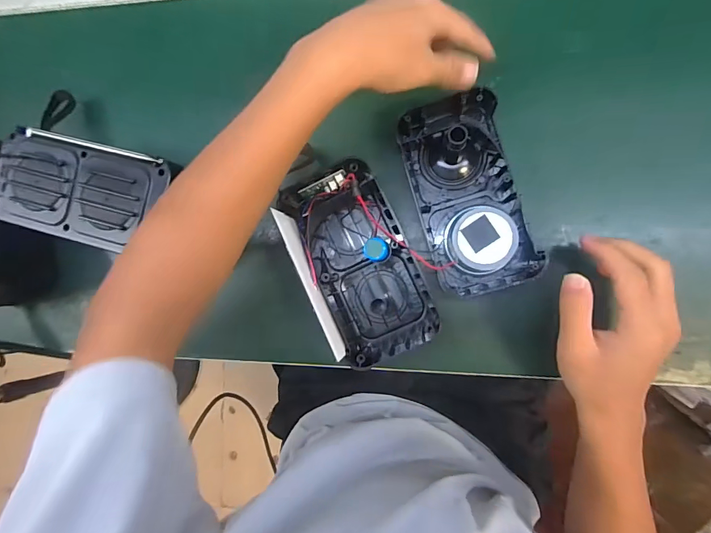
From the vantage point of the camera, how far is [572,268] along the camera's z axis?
36.7 cm

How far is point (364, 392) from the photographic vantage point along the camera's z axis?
0.590 m

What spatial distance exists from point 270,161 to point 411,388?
405 millimetres

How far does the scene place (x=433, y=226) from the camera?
401mm

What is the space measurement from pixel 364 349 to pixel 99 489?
0.245m

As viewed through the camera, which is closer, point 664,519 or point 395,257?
point 395,257

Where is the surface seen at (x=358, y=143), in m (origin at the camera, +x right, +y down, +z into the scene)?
(0.004, -0.125, 0.414)

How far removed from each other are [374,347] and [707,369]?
29.6 centimetres

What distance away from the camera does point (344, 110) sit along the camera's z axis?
15.92 inches

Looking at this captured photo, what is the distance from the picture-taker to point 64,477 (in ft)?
0.645

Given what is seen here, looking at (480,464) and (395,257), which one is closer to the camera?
(395,257)

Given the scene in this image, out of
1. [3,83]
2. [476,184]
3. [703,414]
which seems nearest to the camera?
[476,184]

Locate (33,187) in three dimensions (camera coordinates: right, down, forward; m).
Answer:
(-0.291, -0.072, 0.369)

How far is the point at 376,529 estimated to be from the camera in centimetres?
26.1

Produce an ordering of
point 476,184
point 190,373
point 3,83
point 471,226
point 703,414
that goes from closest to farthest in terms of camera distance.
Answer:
point 471,226
point 476,184
point 3,83
point 703,414
point 190,373

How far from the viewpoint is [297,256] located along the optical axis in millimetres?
348

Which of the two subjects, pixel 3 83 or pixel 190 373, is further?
pixel 190 373

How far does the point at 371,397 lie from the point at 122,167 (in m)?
0.417

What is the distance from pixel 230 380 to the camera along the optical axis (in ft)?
3.962

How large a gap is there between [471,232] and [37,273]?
1.471ft

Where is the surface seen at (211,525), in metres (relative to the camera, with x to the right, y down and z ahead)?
(-0.092, 0.166, 0.262)

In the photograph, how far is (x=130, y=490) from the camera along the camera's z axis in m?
0.206

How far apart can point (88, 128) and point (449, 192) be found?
414 millimetres
